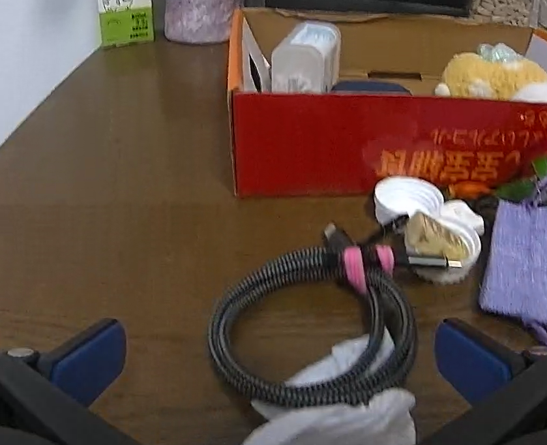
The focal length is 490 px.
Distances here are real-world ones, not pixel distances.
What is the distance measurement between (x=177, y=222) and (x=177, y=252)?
28mm

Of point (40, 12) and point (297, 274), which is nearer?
point (297, 274)

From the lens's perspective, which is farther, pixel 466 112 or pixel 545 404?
pixel 466 112

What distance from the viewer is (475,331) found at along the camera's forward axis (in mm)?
125

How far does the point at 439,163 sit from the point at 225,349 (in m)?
0.178

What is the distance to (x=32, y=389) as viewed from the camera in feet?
0.258

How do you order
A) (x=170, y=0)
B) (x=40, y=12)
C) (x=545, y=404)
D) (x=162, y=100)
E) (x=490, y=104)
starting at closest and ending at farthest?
(x=545, y=404), (x=490, y=104), (x=162, y=100), (x=170, y=0), (x=40, y=12)

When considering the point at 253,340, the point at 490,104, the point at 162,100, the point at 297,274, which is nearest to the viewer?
the point at 253,340

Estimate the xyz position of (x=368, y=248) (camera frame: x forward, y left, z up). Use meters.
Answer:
(0.234, -0.046, -0.013)

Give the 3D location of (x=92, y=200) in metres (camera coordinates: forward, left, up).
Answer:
(0.306, 0.119, 0.014)

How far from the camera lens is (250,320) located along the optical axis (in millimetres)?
224

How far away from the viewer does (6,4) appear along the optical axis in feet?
2.129

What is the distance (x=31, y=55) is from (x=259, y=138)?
0.624 metres

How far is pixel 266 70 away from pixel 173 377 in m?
0.324

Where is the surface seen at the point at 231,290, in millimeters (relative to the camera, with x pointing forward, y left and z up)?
(223, 20, -31)

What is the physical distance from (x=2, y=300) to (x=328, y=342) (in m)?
0.170

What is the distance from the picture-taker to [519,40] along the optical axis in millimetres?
460

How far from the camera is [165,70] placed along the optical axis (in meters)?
0.507

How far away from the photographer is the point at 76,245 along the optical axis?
0.882 feet

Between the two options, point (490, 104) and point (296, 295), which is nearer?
point (296, 295)

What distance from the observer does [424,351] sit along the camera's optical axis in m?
0.206

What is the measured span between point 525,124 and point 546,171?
0.118 feet

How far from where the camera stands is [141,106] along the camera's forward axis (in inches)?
16.87
